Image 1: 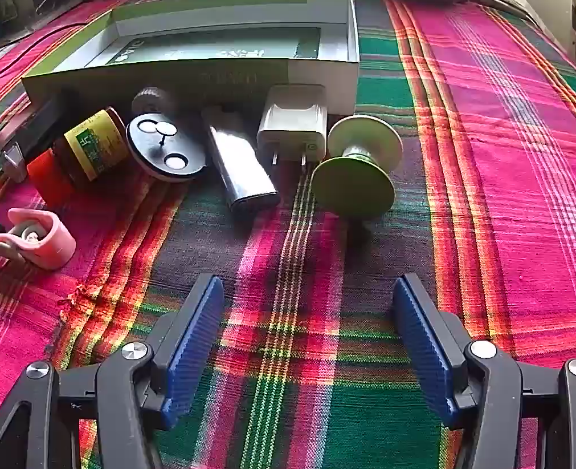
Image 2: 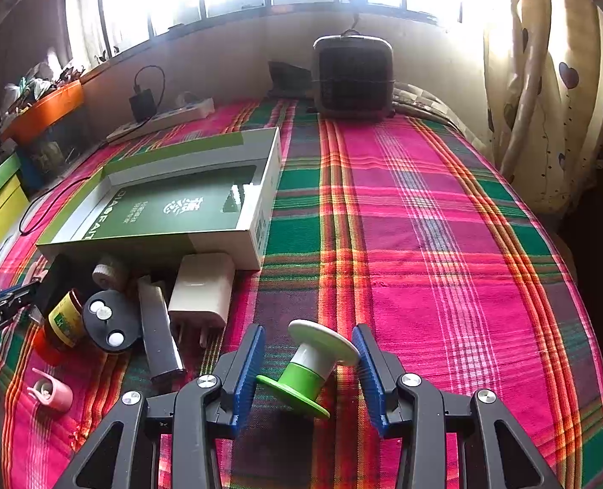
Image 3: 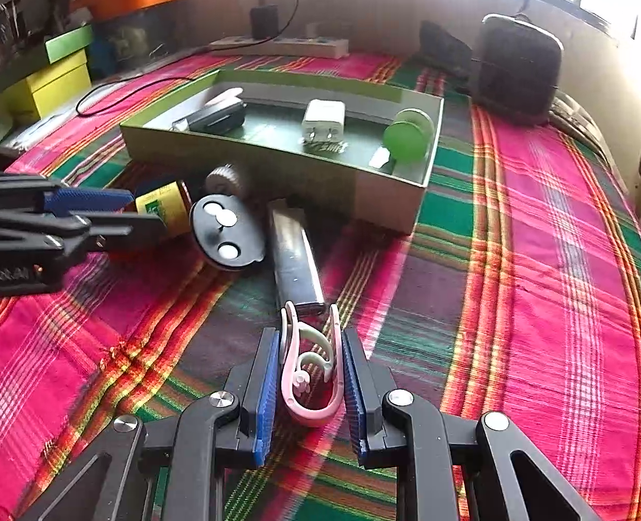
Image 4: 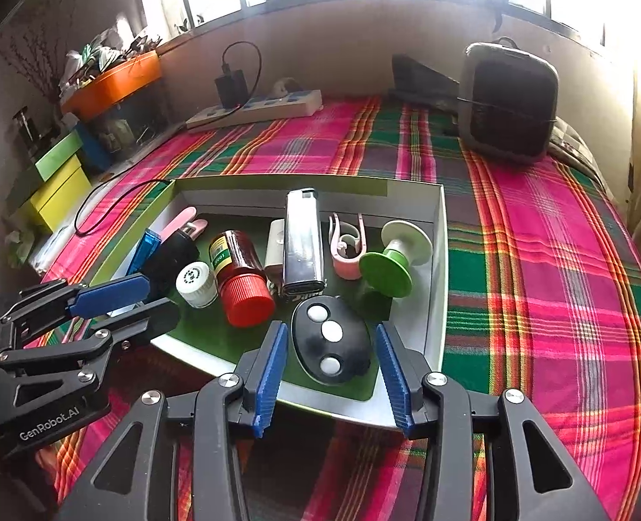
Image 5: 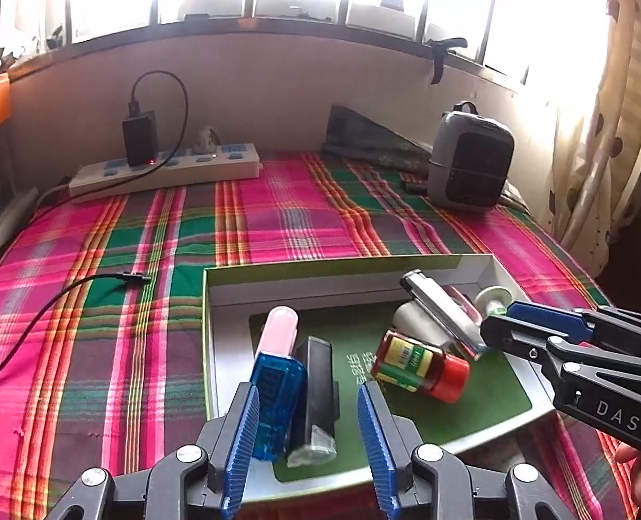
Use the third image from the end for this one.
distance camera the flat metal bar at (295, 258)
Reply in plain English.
15.5 cm or so.
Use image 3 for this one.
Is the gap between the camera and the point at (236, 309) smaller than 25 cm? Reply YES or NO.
YES
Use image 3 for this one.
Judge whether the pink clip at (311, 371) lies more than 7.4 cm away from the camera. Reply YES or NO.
YES
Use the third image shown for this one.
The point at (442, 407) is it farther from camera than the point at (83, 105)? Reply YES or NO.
NO
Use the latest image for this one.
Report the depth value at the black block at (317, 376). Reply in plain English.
Close to 16.0 cm.
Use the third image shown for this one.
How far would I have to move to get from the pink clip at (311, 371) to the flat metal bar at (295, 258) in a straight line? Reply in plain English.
Roughly 6.0 cm in a straight line.
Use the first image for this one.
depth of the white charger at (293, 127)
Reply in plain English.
15.7 cm from the camera.
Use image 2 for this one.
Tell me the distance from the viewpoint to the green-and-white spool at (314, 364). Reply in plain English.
The green-and-white spool at (314, 364) sits about 9.4 cm away.
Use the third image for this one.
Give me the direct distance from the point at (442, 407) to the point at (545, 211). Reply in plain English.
Best guess: 18.6 cm.
